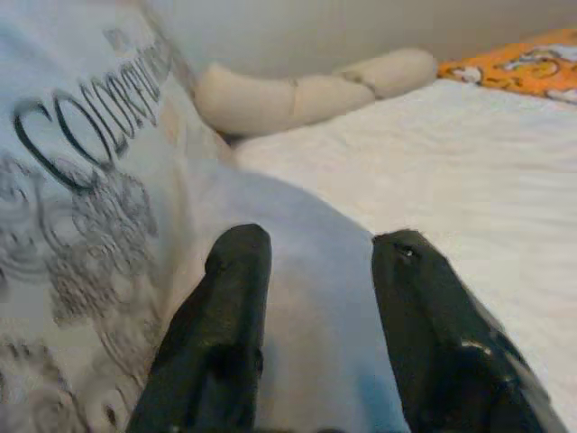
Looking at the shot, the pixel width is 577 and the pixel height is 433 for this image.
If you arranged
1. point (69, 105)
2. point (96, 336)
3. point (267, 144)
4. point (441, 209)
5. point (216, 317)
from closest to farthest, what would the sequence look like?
1. point (216, 317)
2. point (96, 336)
3. point (69, 105)
4. point (441, 209)
5. point (267, 144)

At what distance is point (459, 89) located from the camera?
3.350ft

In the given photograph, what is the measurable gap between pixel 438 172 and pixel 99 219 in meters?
0.618

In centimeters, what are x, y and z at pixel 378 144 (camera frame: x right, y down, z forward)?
(19.8, -16.8, 84.7)

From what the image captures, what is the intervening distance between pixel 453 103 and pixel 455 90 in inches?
4.07

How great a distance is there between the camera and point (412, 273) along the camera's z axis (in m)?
0.076

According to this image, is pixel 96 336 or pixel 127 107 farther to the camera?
pixel 127 107

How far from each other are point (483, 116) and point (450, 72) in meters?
0.381

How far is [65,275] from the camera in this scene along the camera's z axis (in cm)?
16.5

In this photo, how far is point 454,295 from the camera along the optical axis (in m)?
0.068

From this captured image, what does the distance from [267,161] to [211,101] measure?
0.699 feet

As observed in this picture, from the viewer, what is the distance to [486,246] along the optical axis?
486 millimetres

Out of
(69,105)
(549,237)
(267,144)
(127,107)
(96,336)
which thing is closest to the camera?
(96,336)

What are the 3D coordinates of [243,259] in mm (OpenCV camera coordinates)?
(-10, 9, 78)

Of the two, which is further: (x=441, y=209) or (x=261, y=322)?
(x=441, y=209)

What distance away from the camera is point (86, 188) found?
21.5 cm

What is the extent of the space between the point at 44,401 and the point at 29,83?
18.3 centimetres

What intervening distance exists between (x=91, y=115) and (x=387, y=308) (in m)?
0.269

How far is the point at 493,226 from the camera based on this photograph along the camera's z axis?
20.39 inches

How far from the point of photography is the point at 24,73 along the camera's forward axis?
0.217 metres

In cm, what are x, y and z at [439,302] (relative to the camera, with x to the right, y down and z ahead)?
(2.7, 1.6, 6.7)

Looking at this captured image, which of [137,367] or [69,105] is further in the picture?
[69,105]

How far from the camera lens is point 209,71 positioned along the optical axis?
0.950 m
